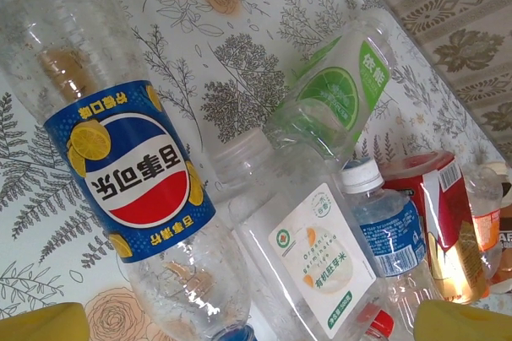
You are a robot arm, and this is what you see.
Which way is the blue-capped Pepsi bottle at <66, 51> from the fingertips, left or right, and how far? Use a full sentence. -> The TCP must translate sideways to align with the blue-capped Pepsi bottle at <66, 51>, by 3.1 inches left.
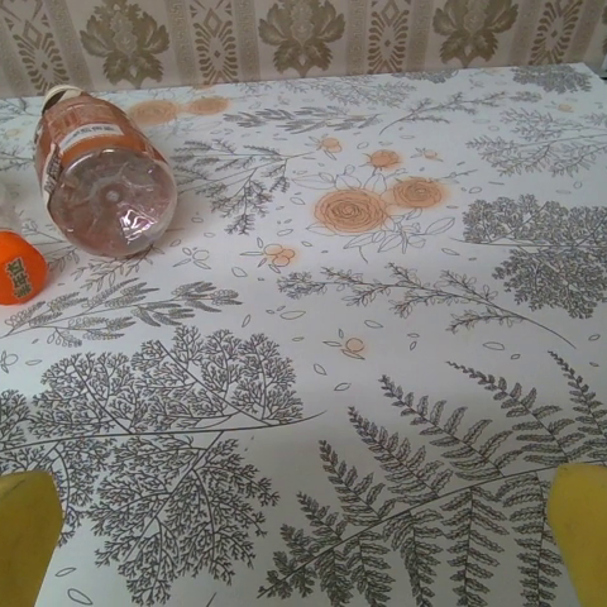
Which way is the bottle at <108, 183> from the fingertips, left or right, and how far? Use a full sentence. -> The TCP must translate sideways to align with the bottle at <108, 183>, by 3.3 inches left.
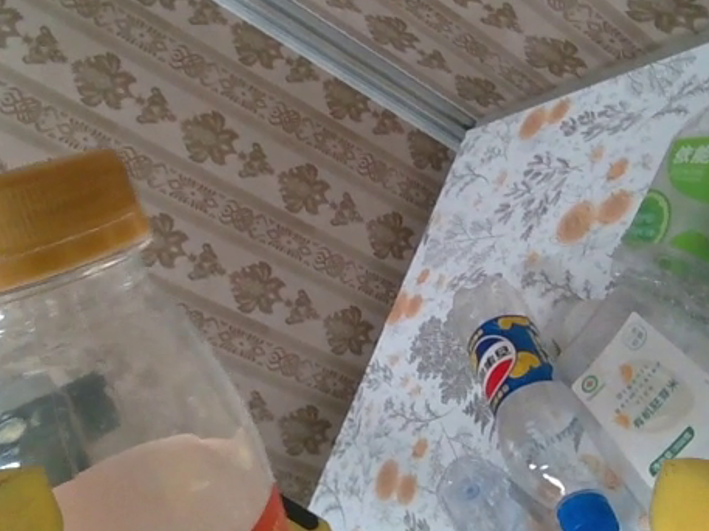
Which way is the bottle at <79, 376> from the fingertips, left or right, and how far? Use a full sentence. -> The TCP must translate sideways to align with the bottle at <79, 376>, by 1.9 inches left.
